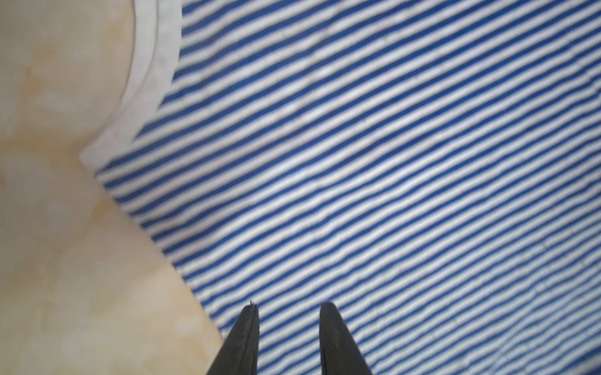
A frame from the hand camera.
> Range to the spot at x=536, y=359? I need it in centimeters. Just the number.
20.9
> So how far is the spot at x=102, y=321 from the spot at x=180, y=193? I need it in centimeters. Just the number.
9.0
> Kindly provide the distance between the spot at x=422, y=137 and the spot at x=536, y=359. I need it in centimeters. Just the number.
19.4
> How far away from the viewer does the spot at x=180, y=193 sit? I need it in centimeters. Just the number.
14.6
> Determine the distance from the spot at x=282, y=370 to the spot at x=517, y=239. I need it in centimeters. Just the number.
19.3
